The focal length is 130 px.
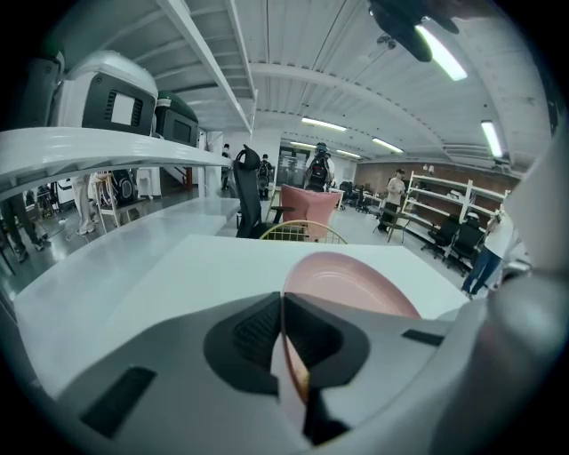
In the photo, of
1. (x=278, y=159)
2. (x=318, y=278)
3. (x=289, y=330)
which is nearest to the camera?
(x=289, y=330)

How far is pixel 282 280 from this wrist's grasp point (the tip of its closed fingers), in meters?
0.152

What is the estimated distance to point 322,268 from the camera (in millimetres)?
177

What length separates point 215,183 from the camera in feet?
5.210

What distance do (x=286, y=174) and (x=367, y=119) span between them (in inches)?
127.59

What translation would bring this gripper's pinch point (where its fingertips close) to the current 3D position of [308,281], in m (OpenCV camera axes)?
(0.023, 0.012, 0.049)

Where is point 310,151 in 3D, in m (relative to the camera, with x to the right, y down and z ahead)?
(1.011, -2.917, 4.656)

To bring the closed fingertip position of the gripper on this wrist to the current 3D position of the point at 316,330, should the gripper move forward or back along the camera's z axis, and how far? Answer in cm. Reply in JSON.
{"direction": "back", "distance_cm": 3.6}

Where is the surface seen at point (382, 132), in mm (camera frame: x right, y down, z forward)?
(3001, -2913, 3042)

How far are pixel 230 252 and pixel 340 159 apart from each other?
582.7 cm

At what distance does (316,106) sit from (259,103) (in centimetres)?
148.9

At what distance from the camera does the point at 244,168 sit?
0.888 meters

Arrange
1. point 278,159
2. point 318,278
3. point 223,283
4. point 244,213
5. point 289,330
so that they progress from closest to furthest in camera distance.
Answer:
point 289,330
point 318,278
point 223,283
point 244,213
point 278,159

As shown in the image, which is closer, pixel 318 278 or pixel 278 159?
pixel 318 278

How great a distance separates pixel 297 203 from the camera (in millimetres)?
1364

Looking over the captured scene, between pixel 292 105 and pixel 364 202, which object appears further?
pixel 364 202

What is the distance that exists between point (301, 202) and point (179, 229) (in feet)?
3.482

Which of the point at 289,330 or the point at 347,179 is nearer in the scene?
the point at 289,330

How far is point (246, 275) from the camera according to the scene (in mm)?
253

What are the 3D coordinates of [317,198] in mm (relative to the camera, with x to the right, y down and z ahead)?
(334, -294, 1292)

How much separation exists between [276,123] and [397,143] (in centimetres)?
421.3

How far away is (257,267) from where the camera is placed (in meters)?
0.277

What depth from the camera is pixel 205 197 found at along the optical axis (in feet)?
4.888

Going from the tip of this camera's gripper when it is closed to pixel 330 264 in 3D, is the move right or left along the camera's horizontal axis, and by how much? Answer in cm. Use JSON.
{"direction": "right", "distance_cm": 5.8}

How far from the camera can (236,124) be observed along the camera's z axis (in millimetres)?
1072

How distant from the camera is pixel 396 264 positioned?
1.104ft

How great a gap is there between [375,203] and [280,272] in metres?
6.223
